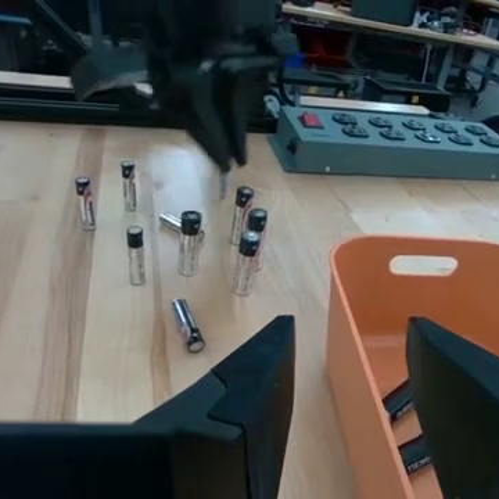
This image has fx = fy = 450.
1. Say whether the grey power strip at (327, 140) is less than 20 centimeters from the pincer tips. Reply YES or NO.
NO
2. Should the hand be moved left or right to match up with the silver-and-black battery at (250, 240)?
The silver-and-black battery at (250, 240)? left.
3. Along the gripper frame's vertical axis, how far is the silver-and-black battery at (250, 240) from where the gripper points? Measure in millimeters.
Shift 42 millimeters down.
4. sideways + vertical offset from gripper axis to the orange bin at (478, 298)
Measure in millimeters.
Go 101 millimeters to the right and 78 millimeters down.
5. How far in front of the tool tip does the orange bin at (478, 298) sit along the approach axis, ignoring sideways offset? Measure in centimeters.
It's 17.2 centimeters.
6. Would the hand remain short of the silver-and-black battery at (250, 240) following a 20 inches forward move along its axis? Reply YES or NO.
NO
